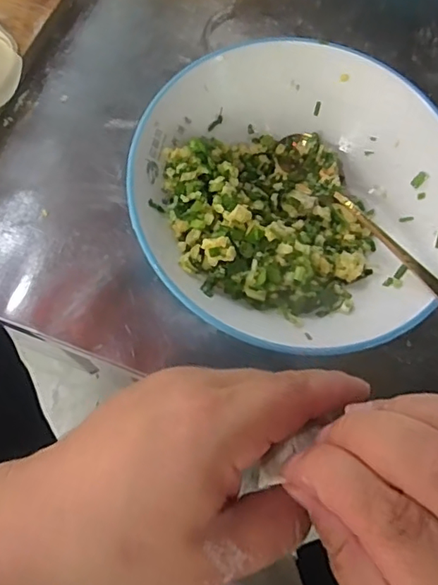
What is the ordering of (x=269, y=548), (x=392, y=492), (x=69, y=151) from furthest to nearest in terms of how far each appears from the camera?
(x=69, y=151), (x=269, y=548), (x=392, y=492)

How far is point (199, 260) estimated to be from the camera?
0.302 meters

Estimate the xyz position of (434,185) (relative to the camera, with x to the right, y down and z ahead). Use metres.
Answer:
(0.131, -0.066, 0.323)

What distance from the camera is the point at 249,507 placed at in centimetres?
22.1

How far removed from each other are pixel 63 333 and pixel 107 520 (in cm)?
16.2

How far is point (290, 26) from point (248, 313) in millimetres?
267

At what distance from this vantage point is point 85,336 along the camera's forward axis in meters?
0.343

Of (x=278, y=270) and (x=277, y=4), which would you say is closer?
(x=278, y=270)

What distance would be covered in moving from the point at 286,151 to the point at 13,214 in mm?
195

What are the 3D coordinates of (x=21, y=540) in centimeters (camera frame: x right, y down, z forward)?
(-7.4, 9.0, 20.6)

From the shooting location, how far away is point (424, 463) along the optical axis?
182mm

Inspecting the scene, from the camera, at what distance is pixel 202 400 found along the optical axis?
0.213m

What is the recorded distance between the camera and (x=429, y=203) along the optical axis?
32.4 centimetres

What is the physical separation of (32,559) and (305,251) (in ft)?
0.657

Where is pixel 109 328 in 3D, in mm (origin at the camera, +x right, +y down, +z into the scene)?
(-72, 22, 345)

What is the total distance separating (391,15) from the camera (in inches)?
17.00

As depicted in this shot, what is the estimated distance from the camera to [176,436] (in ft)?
0.669

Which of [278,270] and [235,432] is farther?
[278,270]

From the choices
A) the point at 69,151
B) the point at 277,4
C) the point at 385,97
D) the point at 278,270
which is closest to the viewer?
the point at 278,270

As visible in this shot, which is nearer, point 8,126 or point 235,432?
point 235,432

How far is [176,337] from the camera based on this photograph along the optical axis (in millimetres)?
347

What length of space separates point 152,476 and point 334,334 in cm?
13.1
